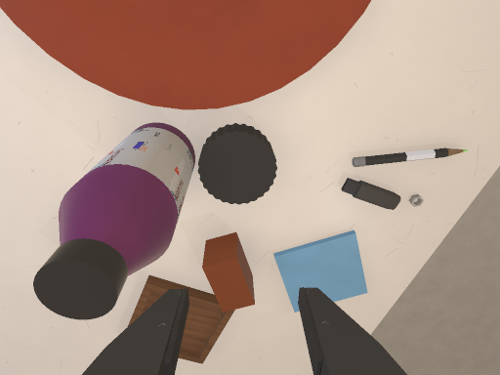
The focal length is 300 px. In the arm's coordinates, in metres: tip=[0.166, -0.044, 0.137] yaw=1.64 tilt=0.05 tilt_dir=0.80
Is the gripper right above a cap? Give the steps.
Cap: at (237, 164)
Where the gripper would land: (237, 155)
Gap right in the image ≈ 0.000 m
Gap up in the image ≈ -0.007 m
Image right, in the arm's axes = (cos(yaw), sin(yaw)) = (cos(1.64), sin(1.64)) = (-0.069, 0.998)
Image up, in the arm's axes = (-sin(yaw), cos(yaw)) = (-0.998, -0.069)
Move = gap right · image right + gap up · image up = 0.000 · (-0.069, 0.998) + (-0.007) · (-0.998, -0.069) = (0.007, 0.000) m
Target = tip + move = (0.166, -0.044) + (0.007, 0.000) = (0.173, -0.044) m
Distance to move = √(0.007² + 0.000²) = 0.007 m
Lined up (within 0.02 m)? 0.007 < 0.02, so yes
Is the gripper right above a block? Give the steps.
Block: at (229, 272)
Where the gripper would land: (237, 155)
Gap right in the image ≈ -0.009 m
Gap up in the image ≈ -0.099 m
Image right, in the arm's axes = (cos(yaw), sin(yaw)) = (cos(1.64), sin(1.64)) = (-0.069, 0.998)
Image up, in the arm's axes = (-sin(yaw), cos(yaw)) = (-0.998, -0.069)
Move = gap right · image right + gap up · image up = -0.009 · (-0.069, 0.998) + (-0.099) · (-0.998, -0.069) = (0.099, -0.002) m
Target = tip + move = (0.166, -0.044) + (0.099, -0.002) = (0.265, -0.046) m
Distance to move = √(0.099² + (-0.002)²) = 0.099 m
Lined up (within 0.02 m)? 0.099 ≥ 0.02, so no
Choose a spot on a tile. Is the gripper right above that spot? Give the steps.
Tile: at (323, 268)
Where the gripper would land: (237, 155)
Gap right in the image ≈ 0.084 m
Gap up in the image ≈ -0.125 m
Image right, in the arm's axes = (cos(yaw), sin(yaw)) = (cos(1.64), sin(1.64)) = (-0.069, 0.998)
Image up, in the arm's axes = (-sin(yaw), cos(yaw)) = (-0.998, -0.069)
Move = gap right · image right + gap up · image up = 0.084 · (-0.069, 0.998) + (-0.125) · (-0.998, -0.069) = (0.119, 0.092) m
Target = tip + move = (0.166, -0.044) + (0.119, 0.092) = (0.285, 0.048) m
Distance to move = √(0.119² + 0.092²) = 0.150 m
Lined up (within 0.02 m)? 0.150 ≥ 0.02, so no
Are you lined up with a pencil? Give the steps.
Pencil: at (404, 156)
Where the gripper would land: (237, 155)
Gap right in the image ≈ 0.138 m
Gap up in the image ≈ -0.009 m
Image right, in the arm's axes = (cos(yaw), sin(yaw)) = (cos(1.64), sin(1.64)) = (-0.069, 0.998)
Image up, in the arm's axes = (-sin(yaw), cos(yaw)) = (-0.998, -0.069)
Move = gap right · image right + gap up · image up = 0.138 · (-0.069, 0.998) + (-0.009) · (-0.998, -0.069) = (-0.001, 0.138) m
Target = tip + move = (0.166, -0.044) + (-0.001, 0.138) = (0.165, 0.094) m
Distance to move = √((-0.001)² + 0.138²) = 0.138 m
Lined up (within 0.02 m)? 0.138 ≥ 0.02, so no
